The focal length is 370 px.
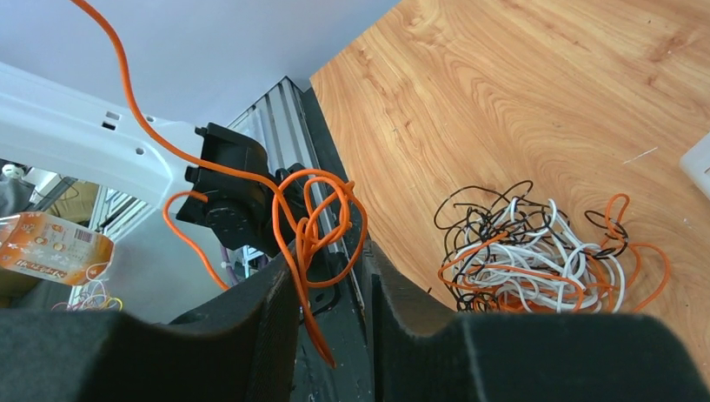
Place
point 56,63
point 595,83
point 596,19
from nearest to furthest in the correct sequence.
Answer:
point 595,83 → point 596,19 → point 56,63

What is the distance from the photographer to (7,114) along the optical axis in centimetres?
23.2

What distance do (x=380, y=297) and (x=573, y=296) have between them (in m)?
0.188

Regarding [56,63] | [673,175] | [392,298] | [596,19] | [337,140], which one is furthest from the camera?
[56,63]

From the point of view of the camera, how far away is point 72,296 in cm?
70.8

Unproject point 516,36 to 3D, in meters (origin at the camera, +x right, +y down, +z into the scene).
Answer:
(0.163, -0.166, 0.377)

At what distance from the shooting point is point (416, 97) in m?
0.419

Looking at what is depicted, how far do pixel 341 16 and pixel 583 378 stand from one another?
2.013ft

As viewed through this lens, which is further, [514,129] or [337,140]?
[337,140]

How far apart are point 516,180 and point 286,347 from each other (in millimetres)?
260

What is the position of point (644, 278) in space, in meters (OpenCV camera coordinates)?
(0.179, 0.048, 0.231)

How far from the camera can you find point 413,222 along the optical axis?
346 millimetres

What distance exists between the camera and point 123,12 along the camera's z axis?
1.601 ft

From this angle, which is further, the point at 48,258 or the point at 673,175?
the point at 48,258

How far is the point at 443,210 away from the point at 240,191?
175 mm

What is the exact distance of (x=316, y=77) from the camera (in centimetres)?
56.2

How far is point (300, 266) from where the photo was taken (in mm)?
131

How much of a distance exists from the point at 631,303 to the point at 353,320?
8.11 inches

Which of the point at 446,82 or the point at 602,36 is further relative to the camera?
the point at 446,82

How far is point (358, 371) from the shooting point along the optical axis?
12.19 inches

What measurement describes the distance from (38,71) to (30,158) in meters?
0.368

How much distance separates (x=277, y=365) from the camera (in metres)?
0.092

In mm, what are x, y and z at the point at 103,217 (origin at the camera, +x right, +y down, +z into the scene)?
(-549, 37, 802)
